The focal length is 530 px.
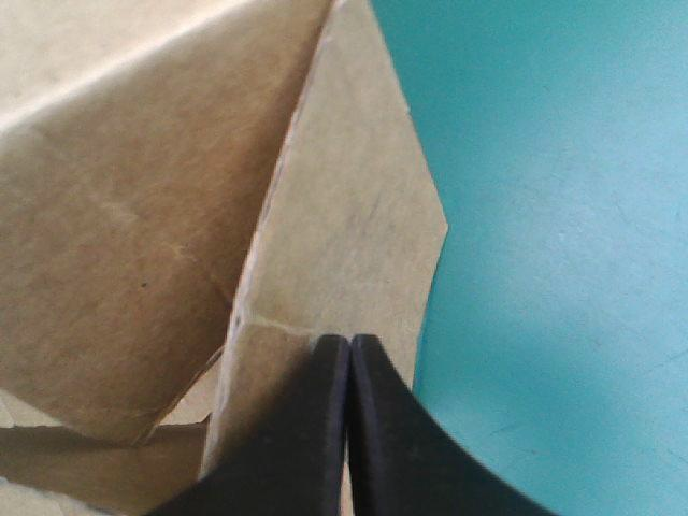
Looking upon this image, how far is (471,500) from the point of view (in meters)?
0.062

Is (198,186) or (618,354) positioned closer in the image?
(198,186)

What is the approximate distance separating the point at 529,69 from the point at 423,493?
241 mm

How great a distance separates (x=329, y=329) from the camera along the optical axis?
134 millimetres

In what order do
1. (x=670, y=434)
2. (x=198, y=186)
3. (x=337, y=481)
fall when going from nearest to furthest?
(x=337, y=481)
(x=198, y=186)
(x=670, y=434)

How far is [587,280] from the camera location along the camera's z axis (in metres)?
0.238

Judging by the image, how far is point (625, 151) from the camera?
0.241 m

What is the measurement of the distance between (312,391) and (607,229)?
0.635ft

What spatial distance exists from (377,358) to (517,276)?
161mm

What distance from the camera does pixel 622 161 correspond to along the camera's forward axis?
24.0cm

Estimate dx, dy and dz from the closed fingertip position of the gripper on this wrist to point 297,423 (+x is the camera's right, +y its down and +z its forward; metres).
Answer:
(-0.008, -0.003, -0.040)

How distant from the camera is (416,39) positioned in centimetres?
28.5

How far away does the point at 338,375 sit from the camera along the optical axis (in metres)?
0.098

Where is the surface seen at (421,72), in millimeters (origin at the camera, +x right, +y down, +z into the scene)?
(42, -85, 281)

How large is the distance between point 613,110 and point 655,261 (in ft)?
0.233

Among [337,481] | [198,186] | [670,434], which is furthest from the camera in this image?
[670,434]

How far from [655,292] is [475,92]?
12.3cm

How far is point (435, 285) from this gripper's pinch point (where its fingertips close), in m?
0.146

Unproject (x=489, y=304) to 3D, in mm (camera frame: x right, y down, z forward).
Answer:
(69, 34, 250)

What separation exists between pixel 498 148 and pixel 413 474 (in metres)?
0.216

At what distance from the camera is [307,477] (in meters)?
0.067

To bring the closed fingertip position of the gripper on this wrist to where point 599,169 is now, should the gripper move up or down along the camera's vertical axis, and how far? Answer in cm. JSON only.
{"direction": "up", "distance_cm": 6.1}

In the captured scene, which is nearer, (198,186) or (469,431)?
(198,186)

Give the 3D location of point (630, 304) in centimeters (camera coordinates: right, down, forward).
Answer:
(12.3, 3.1, 23.0)

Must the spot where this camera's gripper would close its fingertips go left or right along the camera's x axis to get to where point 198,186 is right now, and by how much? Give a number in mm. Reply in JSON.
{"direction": "left", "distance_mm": 30}

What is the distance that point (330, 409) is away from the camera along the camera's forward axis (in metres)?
0.087

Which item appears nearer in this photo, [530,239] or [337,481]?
[337,481]
